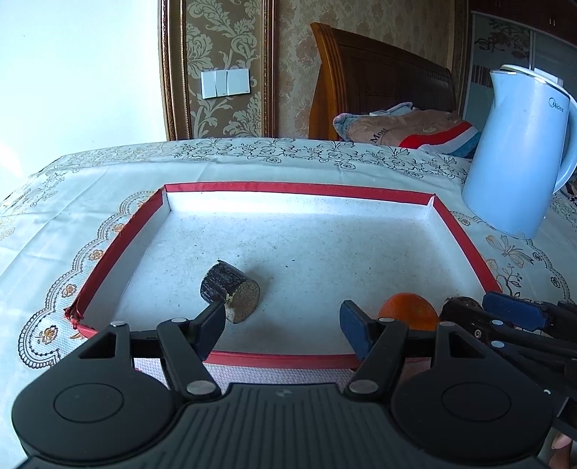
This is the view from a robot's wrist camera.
> Which is farther away in this picture, the surface at 287,76 or the red-rimmed white tray at pixel 297,187? Reply in plain English.
The more distant is the surface at 287,76.
> If you stretched a string from the surface at 299,336 straight to the surface at 54,212, how long would it be, in centimetres? Round it. Reply in plain English.
Just about 40 centimeters.
> Measure how far the red-rimmed white tray at pixel 297,187 and the surface at 448,265 are from each other. (Unit: centimetres) Round it. Reply in plain English.
Around 18 centimeters, point to point.
